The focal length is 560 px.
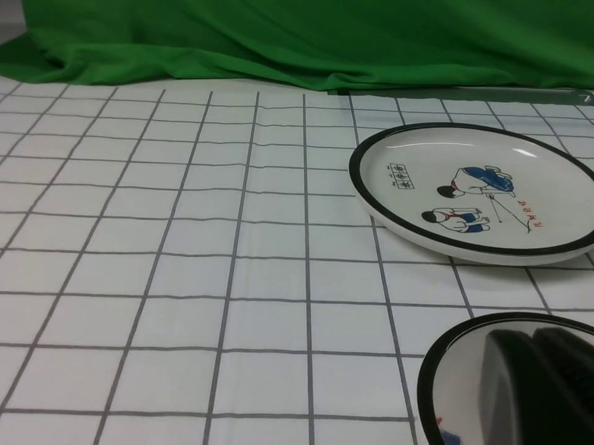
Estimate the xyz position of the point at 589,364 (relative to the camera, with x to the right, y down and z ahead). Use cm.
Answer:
(5.2, 2.5, 9.8)

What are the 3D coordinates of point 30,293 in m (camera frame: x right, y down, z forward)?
(-0.154, 0.041, 0.328)

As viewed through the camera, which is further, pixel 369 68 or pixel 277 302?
pixel 369 68

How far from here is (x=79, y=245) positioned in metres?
0.367

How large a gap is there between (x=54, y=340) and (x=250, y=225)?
14.6 cm

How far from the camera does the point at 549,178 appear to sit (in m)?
0.446

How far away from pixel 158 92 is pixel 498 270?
38.3 centimetres

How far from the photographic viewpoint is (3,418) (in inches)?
10.23

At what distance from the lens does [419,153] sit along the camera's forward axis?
18.73 inches

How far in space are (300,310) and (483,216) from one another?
0.166 m

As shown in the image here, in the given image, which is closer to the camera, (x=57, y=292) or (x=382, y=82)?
(x=57, y=292)

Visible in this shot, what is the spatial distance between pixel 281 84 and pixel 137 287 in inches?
13.53

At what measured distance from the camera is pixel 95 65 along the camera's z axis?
581mm

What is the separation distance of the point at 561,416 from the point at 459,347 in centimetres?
15.8

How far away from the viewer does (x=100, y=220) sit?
0.391m

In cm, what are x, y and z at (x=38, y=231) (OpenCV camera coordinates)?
(-17.1, 0.6, 37.8)

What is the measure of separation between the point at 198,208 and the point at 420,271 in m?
0.164

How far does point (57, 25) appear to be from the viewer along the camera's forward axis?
0.597 metres

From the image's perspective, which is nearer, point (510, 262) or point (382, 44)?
point (510, 262)

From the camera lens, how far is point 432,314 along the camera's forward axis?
12.89 inches

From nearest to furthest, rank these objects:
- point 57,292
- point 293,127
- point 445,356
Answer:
point 445,356
point 57,292
point 293,127

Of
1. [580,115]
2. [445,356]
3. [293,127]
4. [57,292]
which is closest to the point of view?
[445,356]

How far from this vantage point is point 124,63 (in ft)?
1.919
